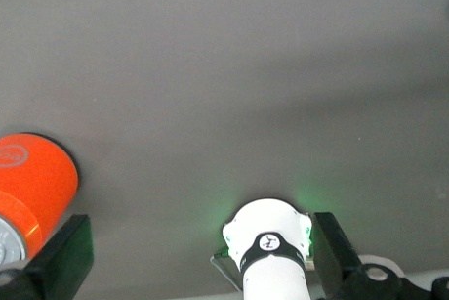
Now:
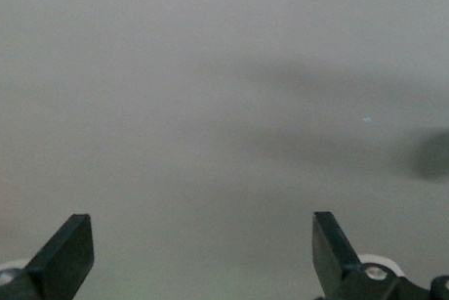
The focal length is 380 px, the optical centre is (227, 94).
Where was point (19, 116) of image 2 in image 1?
[91, 39]
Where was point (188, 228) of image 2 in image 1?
[256, 94]
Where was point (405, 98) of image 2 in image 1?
out of view
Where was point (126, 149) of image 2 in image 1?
[185, 39]
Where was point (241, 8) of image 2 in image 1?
out of view
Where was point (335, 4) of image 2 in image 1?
out of view
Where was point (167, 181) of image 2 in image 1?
[227, 57]
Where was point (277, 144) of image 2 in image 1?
out of view
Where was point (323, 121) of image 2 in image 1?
out of view
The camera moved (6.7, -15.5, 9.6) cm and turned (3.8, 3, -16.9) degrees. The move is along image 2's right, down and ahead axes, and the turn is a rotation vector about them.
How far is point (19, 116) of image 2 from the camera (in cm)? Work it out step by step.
Same point in image 1: (91, 39)
Lens distortion: small
Corrected for the turn = (91, 39) rotated by (-3.8, -3, 16.9) degrees = (89, 23)
Disparity in y = 23 - 116 = -93 px
Pixels from centre = 23 - 94 = -71 px
Depth = (focal length * move down - pixels from centre * move ahead) / disparity = (380 * (-15.5) - (-71) * 9.6) / (-93) = (-5890 - (-681.6)) / (-93) = -5208.4 / (-93) = 56.0 cm
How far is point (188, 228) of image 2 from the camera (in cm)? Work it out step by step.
Same point in image 1: (256, 94)
Lens distortion: small
Corrected for the turn = (256, 94) rotated by (-3.8, -3, 16.9) degrees = (231, 124)
Disparity in y = 124 - 228 = -104 px
Pixels from centre = 124 - 94 = 30 px
Depth = (focal length * move down - pixels from centre * move ahead) / disparity = (380 * (-15.5) - 30 * 9.6) / (-104) = (-5890 - 288) / (-104) = -6178 / (-104) = 59.4 cm
